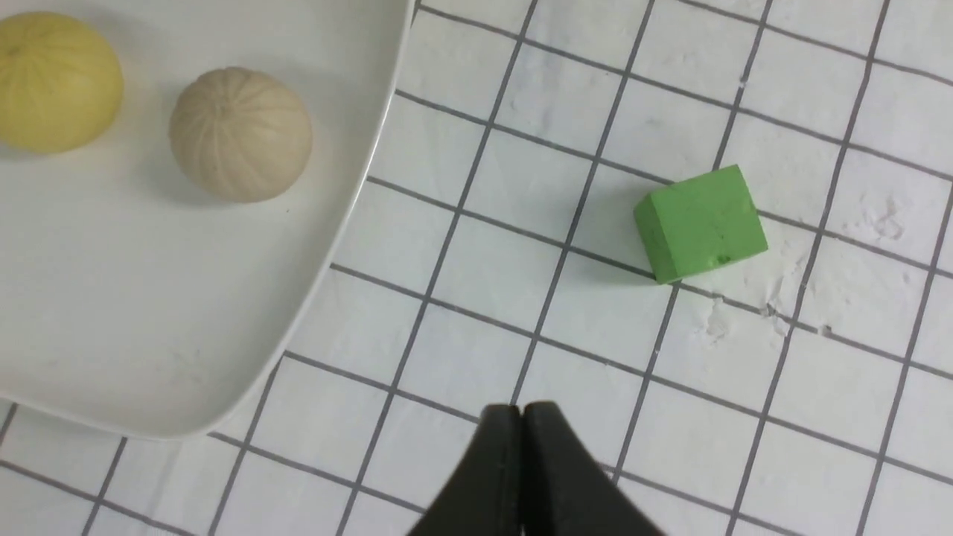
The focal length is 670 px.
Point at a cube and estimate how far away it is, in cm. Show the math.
Location: (699, 222)
Edges: (642, 243), (755, 206)
Span in pixels = √((755 − 642)² + (243 − 206)²) = 119 px
True span ≈ 4.6 cm
Distance = focal length × true span / span in pixels = 670 × 4.6 / 119 = 25.9 cm
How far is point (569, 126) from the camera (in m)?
0.298
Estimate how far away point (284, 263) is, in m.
0.279
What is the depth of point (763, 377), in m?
0.280
